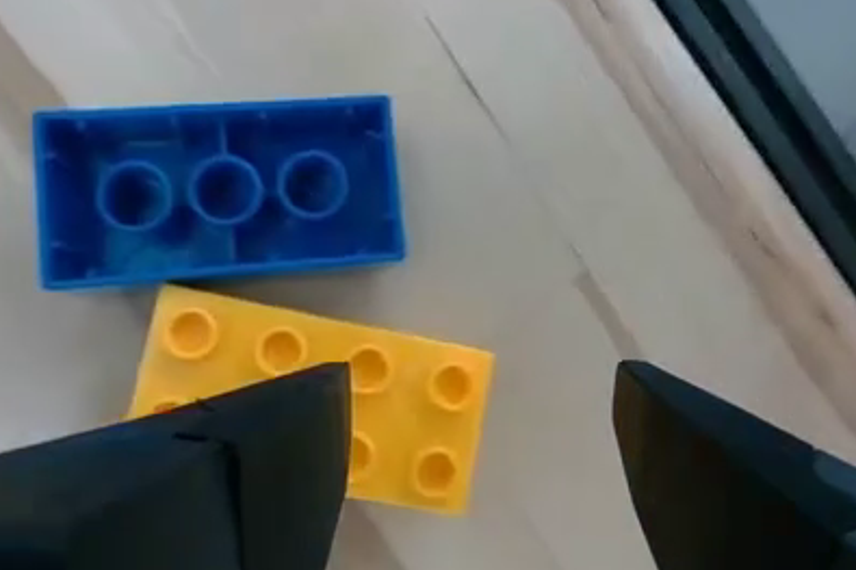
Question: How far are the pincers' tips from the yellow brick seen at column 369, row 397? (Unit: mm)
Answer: roughly 27 mm

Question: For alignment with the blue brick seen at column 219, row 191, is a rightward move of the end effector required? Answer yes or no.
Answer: no

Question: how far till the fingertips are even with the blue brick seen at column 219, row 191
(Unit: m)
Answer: roughly 0.029 m

